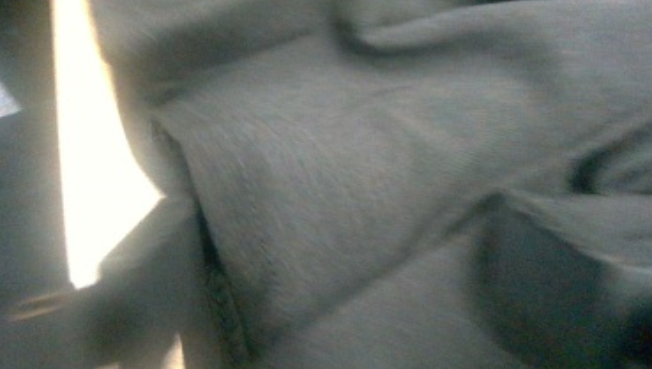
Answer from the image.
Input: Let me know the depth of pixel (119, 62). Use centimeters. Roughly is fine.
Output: Approximately 11 cm
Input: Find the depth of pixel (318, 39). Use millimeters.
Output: Approximately 137 mm
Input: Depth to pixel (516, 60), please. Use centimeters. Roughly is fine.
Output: Approximately 13 cm
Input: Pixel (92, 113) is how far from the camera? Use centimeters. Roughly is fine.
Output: Approximately 11 cm
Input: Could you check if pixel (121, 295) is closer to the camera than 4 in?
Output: Yes
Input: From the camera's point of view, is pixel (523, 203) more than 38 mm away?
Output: Yes
